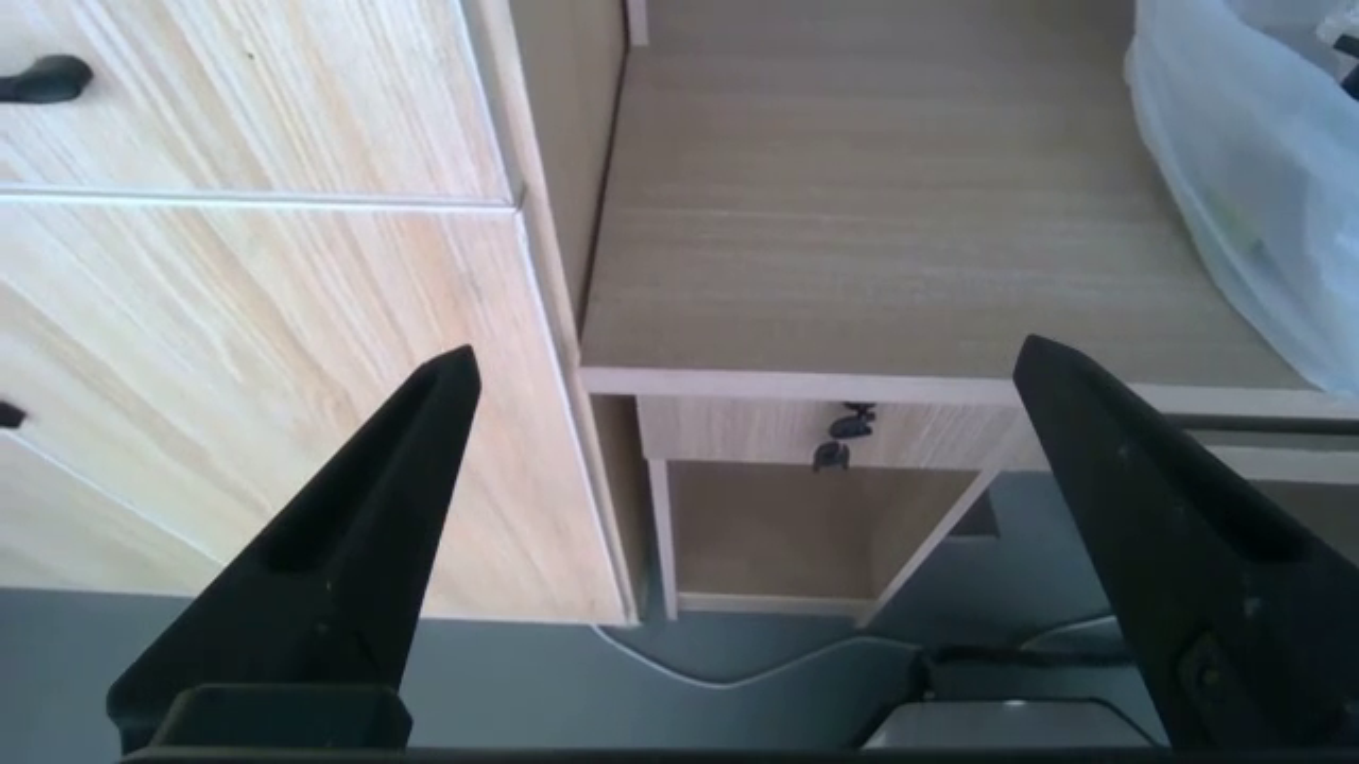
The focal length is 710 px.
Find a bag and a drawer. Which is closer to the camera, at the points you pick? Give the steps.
Bag: at (1247, 115), depth ~ 39.8 cm
Drawer: at (304, 96), depth ~ 27.5 cm
Compare the depths: 27.5 < 39.8
Answer: drawer
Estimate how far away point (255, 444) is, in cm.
53.9
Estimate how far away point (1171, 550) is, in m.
0.09
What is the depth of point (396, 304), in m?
0.38
